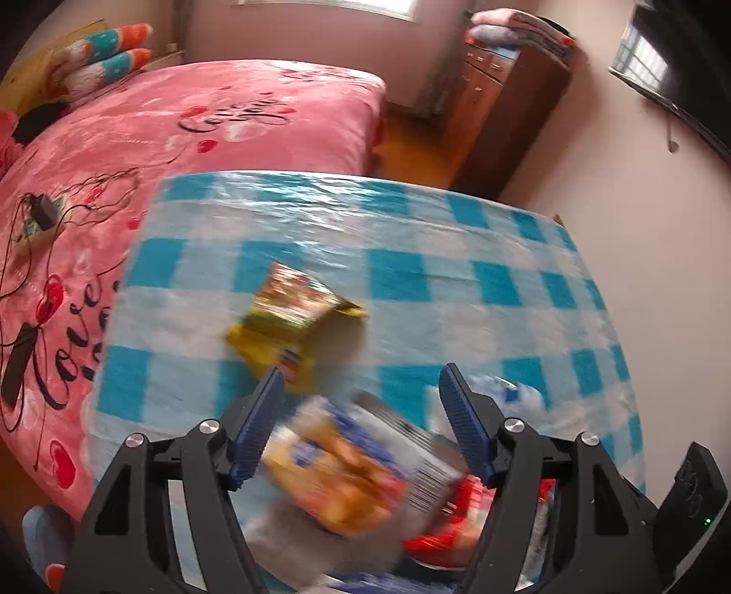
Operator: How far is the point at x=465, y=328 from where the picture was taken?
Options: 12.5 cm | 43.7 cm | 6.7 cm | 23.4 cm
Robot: 23.4 cm
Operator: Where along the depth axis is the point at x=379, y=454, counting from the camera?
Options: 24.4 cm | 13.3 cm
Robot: 13.3 cm
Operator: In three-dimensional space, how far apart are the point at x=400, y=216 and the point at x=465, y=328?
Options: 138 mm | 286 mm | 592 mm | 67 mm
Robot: 138 mm
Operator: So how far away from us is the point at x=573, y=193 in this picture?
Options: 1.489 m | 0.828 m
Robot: 0.828 m
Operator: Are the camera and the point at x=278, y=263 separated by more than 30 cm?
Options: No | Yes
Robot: No
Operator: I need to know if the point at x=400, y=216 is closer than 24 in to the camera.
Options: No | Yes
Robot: Yes
